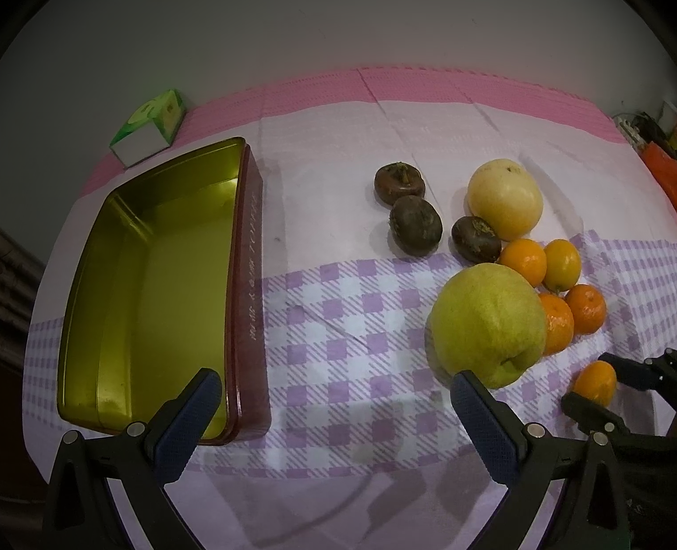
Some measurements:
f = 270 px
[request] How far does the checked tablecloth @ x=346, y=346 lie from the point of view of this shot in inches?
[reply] The camera is 6.2 inches from the checked tablecloth @ x=346, y=346.
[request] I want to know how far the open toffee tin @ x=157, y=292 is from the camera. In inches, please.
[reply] About 7.5 inches.
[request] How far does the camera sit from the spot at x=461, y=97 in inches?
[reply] 11.9 inches, roughly.
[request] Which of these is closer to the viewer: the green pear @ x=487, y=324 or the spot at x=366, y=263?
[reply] Pretty sure it's the green pear @ x=487, y=324.
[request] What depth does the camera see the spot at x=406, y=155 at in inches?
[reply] Around 9.4 inches.
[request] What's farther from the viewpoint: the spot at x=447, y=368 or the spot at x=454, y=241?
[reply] The spot at x=454, y=241 is further away.
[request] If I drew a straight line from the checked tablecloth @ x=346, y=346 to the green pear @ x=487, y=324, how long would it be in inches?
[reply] ~3.3 inches
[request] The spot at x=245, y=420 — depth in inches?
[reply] Approximately 4.2 inches.
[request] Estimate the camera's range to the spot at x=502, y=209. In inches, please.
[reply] I'd estimate 6.4 inches.
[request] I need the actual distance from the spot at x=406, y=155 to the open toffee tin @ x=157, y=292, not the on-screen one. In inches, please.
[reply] Around 10.1 inches.
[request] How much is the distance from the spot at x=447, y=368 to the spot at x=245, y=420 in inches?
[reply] Around 4.0 inches, point to point.
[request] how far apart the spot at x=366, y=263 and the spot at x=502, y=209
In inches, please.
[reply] My estimate is 4.2 inches.
